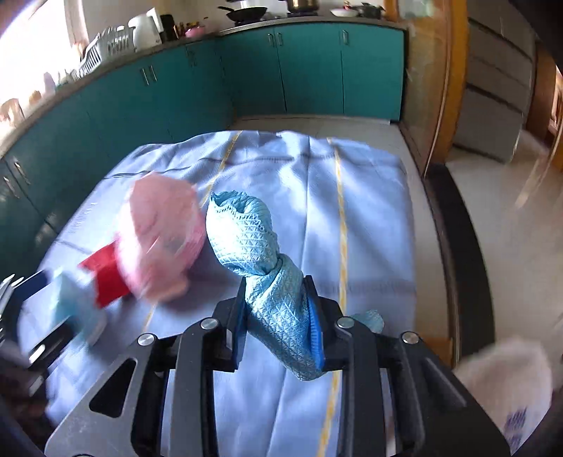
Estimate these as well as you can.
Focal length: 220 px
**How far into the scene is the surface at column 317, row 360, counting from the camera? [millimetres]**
Roughly 69 millimetres from the viewpoint.

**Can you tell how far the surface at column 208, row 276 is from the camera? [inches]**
That's 6.8 inches.

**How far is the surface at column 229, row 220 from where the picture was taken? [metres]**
0.112 metres or so.

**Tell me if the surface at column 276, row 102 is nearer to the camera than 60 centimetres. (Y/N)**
N.

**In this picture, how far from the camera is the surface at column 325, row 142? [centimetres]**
It's roughly 26.5 centimetres from the lens.

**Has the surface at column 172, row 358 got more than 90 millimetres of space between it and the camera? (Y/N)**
N.

